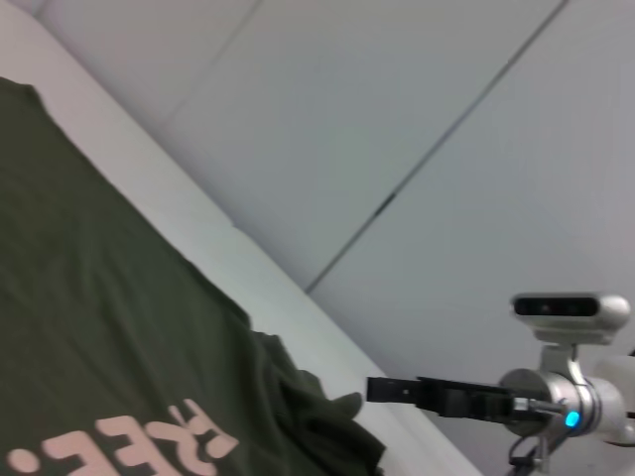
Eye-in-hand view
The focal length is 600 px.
In terms of distance to the camera, which is greater: the spot at pixel [415, 40] or the shirt seen at [99, 326]?
[A] the shirt seen at [99, 326]
[B] the spot at pixel [415, 40]
B
Tell me the distance from the camera to the spot at pixel [626, 125].
[A] 413 mm
[B] 208 mm
[C] 1622 mm
[D] 818 mm
D
Which object has the greater depth, the spot at pixel [252, 301] or the spot at pixel [544, 188]?
[A] the spot at pixel [544, 188]
[B] the spot at pixel [252, 301]
A
When you look at this picture and think about how far things are from the camera, which would you say is nearer, the spot at pixel [281, 347] or the spot at pixel [433, 333]?
[A] the spot at pixel [281, 347]
[B] the spot at pixel [433, 333]
A
